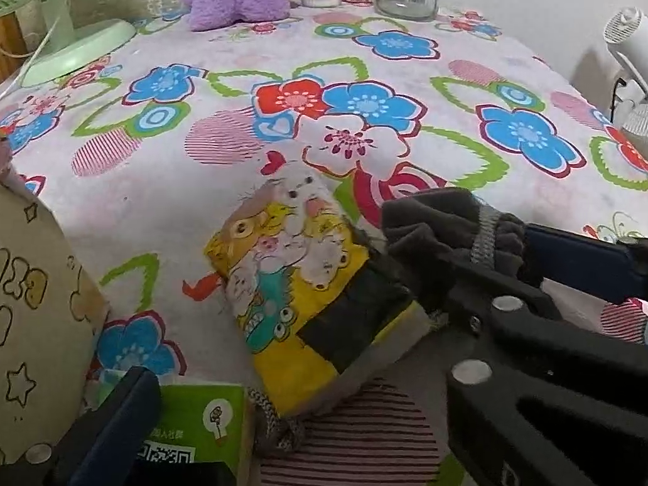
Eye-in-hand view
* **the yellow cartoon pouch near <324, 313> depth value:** 0.11 m
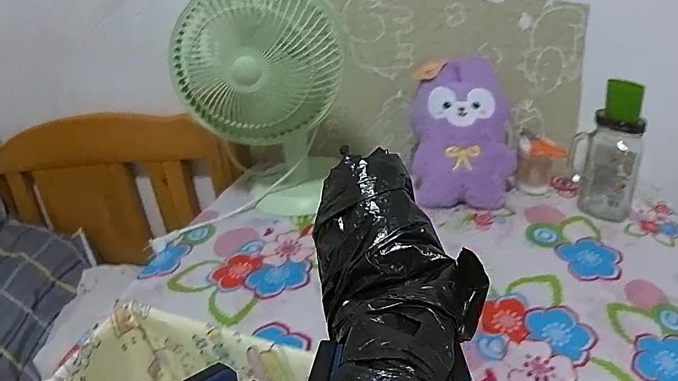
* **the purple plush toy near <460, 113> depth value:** 0.55 m
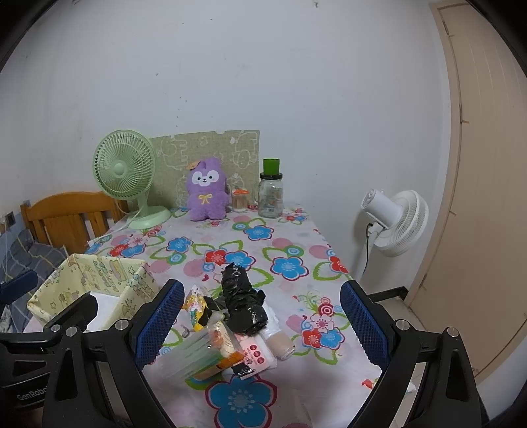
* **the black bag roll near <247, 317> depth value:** 0.22 m
